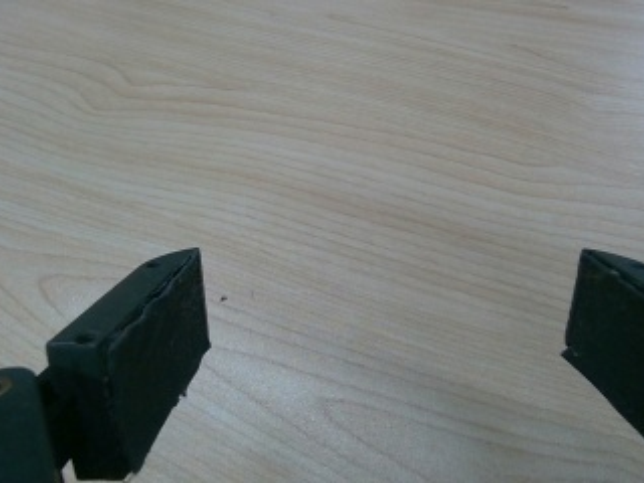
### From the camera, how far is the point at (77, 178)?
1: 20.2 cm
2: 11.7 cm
1

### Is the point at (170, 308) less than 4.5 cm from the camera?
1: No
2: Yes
1

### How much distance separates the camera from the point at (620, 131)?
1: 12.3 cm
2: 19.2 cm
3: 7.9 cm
2

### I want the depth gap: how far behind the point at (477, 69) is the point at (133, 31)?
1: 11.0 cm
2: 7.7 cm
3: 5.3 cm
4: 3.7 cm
3

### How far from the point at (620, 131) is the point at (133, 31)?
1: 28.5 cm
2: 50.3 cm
1

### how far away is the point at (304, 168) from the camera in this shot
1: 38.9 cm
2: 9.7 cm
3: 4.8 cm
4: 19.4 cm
4

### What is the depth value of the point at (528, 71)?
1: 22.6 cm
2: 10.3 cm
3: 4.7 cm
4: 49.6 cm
1

